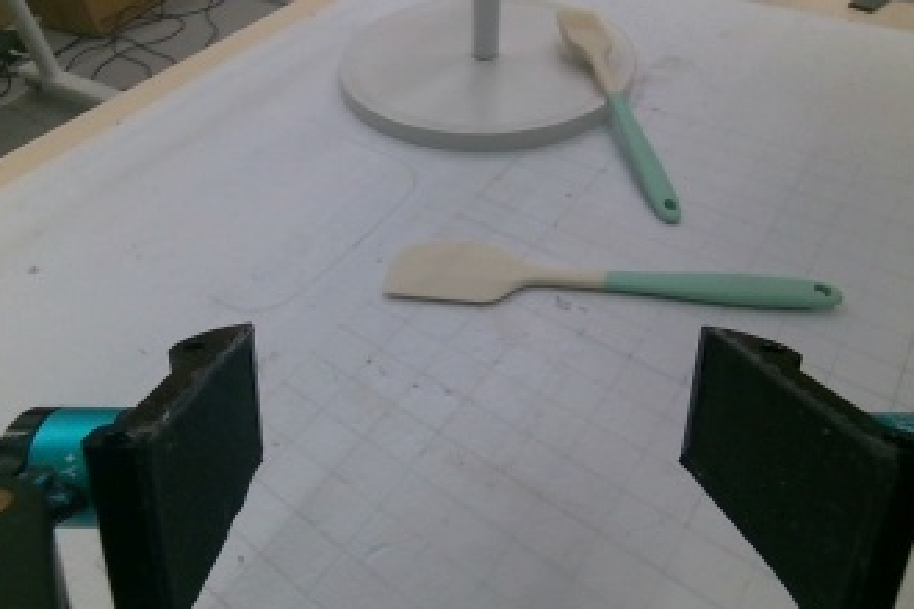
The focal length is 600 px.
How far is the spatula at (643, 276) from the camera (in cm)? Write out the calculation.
True size ≈ 19.8 cm
Endpoints: (389, 272), (812, 280)
Size in pixels = sqrt((812 - 389)^2 + (280 - 272)^2) = 423 px
Distance from the camera = focal length * true size / size in pixels = 600 * 19.8 / 423 = 28.1 cm
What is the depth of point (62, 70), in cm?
168.4
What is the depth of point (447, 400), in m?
0.26
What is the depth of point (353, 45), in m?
0.45
